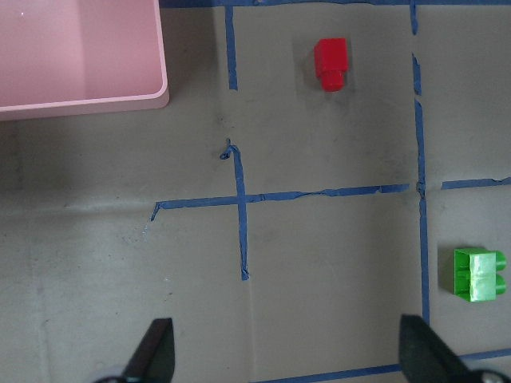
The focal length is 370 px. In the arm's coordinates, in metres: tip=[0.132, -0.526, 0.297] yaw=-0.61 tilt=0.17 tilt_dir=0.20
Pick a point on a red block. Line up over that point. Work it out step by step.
Red block: pixel (330, 65)
Spot straight below the gripper: (239, 241)
Error right in the picture: about 0.109 m
Error up in the picture: about 0.207 m
Picture right, in the arm's axes = (cos(yaw), sin(yaw)) = (cos(-0.61), sin(-0.61)) = (0.820, -0.573)
Picture up, in the arm's axes = (-sin(yaw), cos(yaw)) = (0.573, 0.820)
Move = error right * picture right + error up * picture up = 0.109 * (0.820, -0.573) + 0.207 * (0.573, 0.820) = (0.208, 0.107) m
Goal = tip + move = (0.132, -0.526) + (0.208, 0.107) = (0.340, -0.419) m
Length of the move = sqrt(0.208^2 + 0.107^2) = 0.234 m
Lined up before the move (within 0.02 m)? 0.234 >= 0.02, so no
